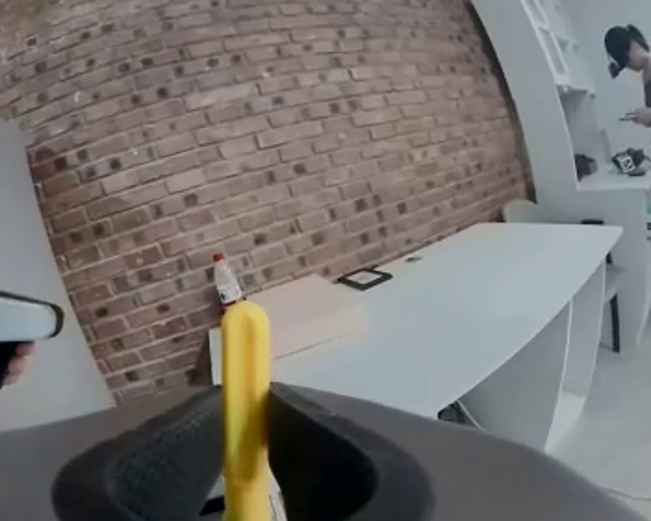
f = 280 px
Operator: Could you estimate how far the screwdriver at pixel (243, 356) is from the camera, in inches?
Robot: 3.9 inches.
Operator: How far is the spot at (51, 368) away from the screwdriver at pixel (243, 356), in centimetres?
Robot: 67.4 centimetres.
